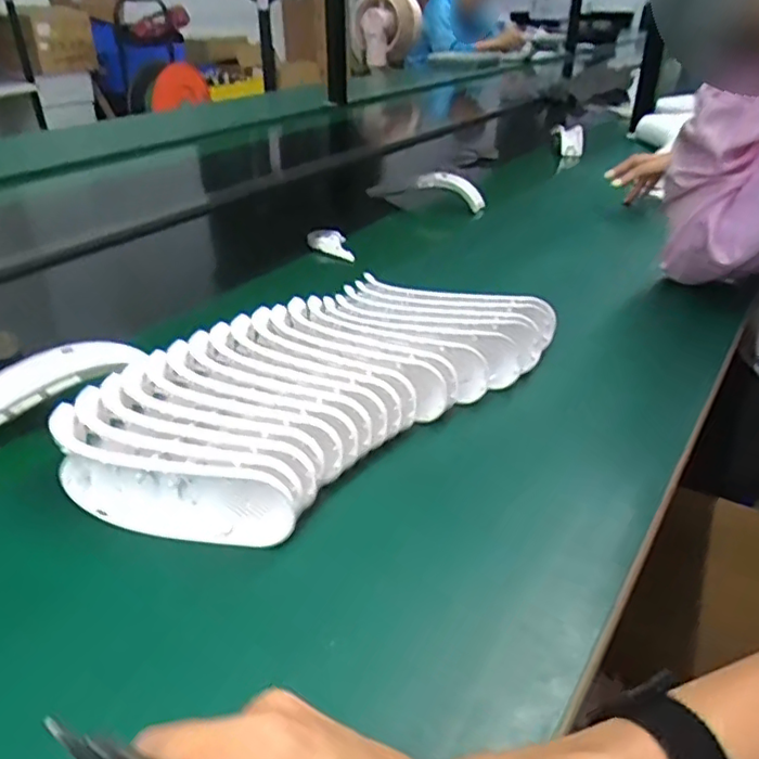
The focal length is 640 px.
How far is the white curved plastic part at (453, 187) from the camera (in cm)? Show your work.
Edges: (419, 176), (485, 206)
Actual size ≈ 11.6 cm
Size in pixels = √((485 - 419)² + (206 - 176)²) = 72 px
Depth = focal length · actual size / size in pixels = 640 · 11.6 / 72 = 103.1 cm
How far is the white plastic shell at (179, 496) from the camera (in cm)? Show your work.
Edges: (62, 488), (296, 523)
Actual size ≈ 15.4 cm
Size in pixels = √((296 - 62)² + (523 - 488)²) = 237 px
Depth = focal length · actual size / size in pixels = 640 · 15.4 / 237 = 41.6 cm
